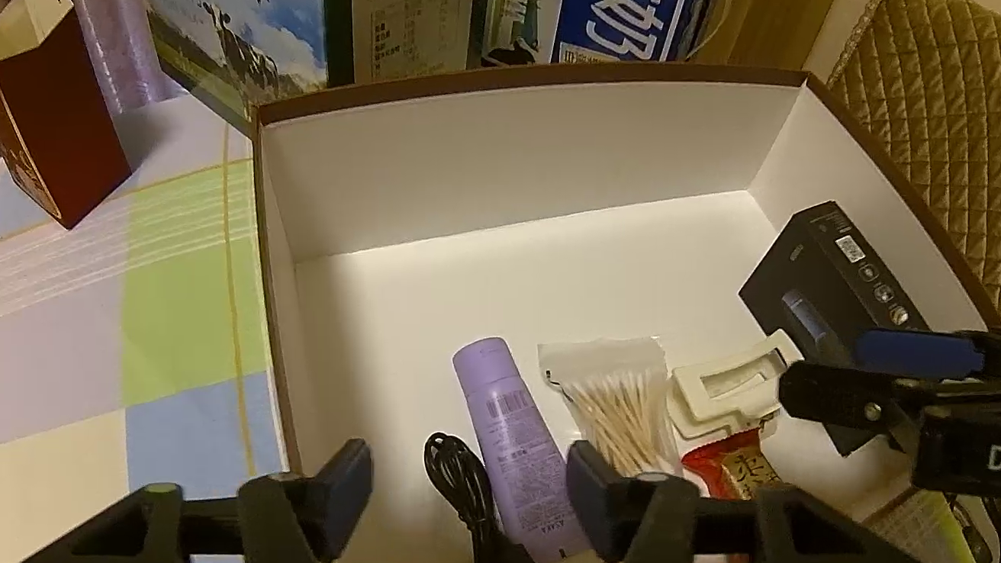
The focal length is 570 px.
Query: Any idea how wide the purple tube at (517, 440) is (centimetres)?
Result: 3.5 centimetres
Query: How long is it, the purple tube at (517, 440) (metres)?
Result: 0.113 metres
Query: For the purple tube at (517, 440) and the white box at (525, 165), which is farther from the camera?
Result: The white box
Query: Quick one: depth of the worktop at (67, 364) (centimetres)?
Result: 27.7 centimetres
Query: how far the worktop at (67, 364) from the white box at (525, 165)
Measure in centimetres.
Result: 29.8 centimetres
